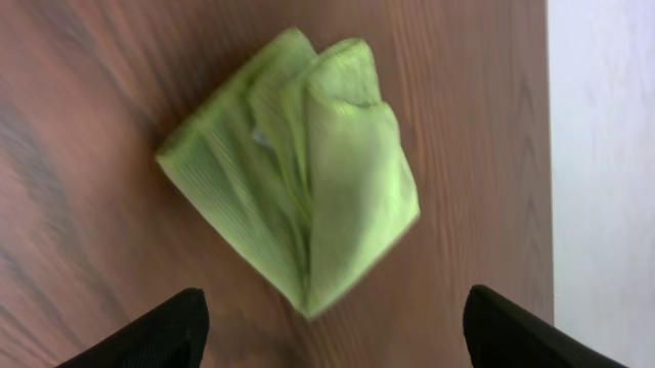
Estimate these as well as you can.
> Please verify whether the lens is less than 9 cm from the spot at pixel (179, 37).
No.
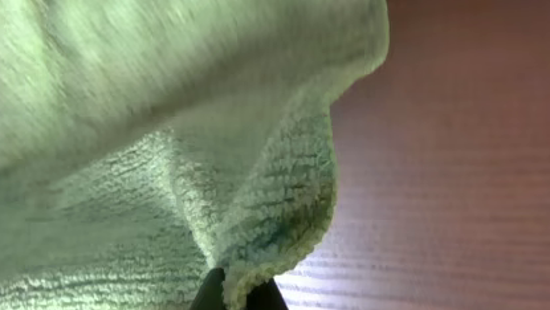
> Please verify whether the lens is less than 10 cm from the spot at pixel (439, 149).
No.
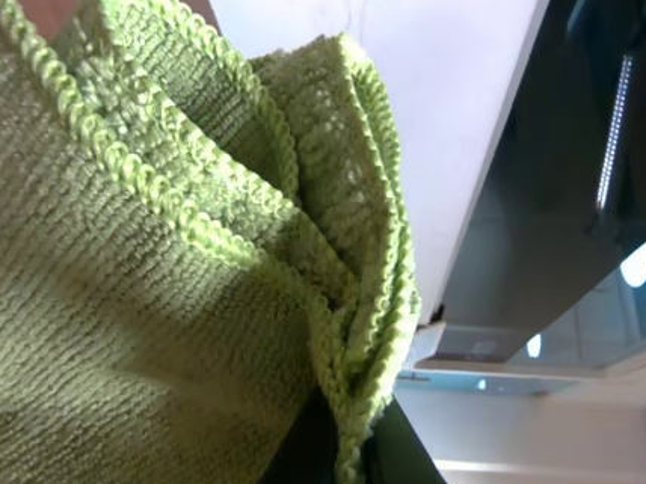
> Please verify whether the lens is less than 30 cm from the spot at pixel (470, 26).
No.
